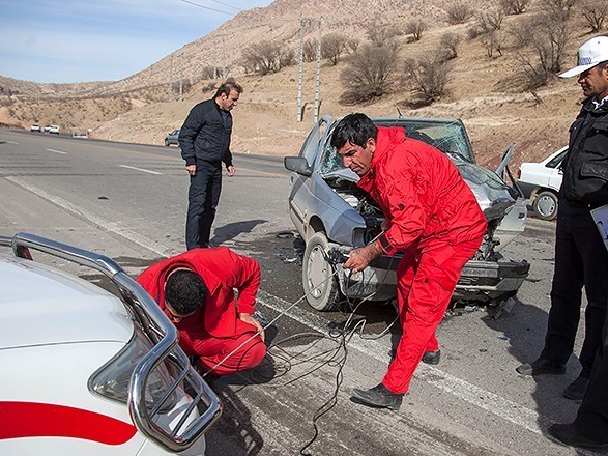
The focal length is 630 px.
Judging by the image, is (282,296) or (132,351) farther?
(282,296)

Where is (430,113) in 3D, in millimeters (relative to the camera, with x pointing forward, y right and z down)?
(35094, 7084, -6408)

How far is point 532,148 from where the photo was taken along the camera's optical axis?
2273cm

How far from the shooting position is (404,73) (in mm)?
45215

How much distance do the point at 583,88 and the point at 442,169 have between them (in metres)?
1.21

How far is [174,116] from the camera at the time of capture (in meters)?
58.6

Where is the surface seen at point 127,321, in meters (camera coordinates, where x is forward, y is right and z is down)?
(2.33, -0.64, 0.34)

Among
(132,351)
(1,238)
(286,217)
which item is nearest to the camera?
(132,351)

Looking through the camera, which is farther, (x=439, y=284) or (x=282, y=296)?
(x=282, y=296)

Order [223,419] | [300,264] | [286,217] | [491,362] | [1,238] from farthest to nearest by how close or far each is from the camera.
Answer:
[286,217] > [300,264] > [491,362] > [223,419] > [1,238]

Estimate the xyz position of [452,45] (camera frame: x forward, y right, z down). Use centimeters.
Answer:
(4430, 1047, -1291)

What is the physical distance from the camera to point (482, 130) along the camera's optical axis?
92.3 ft

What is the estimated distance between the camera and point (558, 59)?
107 ft

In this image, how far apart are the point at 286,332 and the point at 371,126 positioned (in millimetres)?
2049

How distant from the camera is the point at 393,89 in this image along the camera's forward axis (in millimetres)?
44859

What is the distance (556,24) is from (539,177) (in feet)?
78.8

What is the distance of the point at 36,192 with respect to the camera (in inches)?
501

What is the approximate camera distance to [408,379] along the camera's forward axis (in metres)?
3.83

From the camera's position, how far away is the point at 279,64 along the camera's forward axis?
70.1m

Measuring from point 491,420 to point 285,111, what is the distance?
48055mm

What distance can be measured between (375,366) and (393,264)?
0.89 m

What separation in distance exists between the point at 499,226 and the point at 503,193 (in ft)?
1.18

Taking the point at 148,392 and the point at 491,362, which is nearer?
the point at 148,392
